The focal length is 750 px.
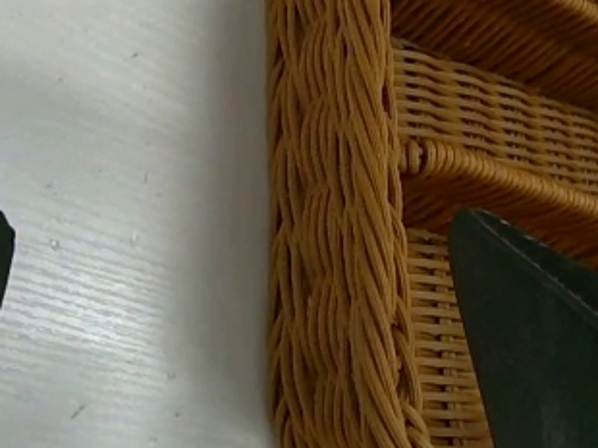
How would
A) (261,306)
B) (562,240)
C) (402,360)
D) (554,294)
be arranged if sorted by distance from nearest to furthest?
1. (554,294)
2. (402,360)
3. (261,306)
4. (562,240)

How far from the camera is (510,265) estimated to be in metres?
0.119

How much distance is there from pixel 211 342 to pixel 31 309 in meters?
0.056

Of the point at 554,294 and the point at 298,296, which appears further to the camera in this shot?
the point at 298,296

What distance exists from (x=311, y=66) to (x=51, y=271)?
0.341 ft

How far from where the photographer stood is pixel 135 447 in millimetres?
212

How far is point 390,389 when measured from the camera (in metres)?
0.191

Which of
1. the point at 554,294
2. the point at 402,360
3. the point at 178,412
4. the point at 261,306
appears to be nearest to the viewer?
the point at 554,294

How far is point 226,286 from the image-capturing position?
0.791ft

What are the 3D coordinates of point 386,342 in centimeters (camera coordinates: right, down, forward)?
(2.2, 2.9, 19.4)

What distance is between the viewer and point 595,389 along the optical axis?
0.092 meters

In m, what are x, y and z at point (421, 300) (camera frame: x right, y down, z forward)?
(0.043, 0.027, 0.276)

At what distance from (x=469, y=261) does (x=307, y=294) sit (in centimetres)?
9.3

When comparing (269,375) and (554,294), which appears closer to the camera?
(554,294)

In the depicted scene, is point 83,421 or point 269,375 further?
point 269,375

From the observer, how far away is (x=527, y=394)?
114 millimetres

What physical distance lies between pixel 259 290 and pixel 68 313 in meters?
0.064

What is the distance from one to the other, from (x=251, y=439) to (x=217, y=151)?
91 mm

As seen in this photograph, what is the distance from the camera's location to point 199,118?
0.250 m

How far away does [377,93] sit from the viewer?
8.40 inches

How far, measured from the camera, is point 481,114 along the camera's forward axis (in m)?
0.323

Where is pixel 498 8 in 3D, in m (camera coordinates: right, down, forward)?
(0.077, -0.084, 0.290)

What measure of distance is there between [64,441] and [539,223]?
0.558 feet
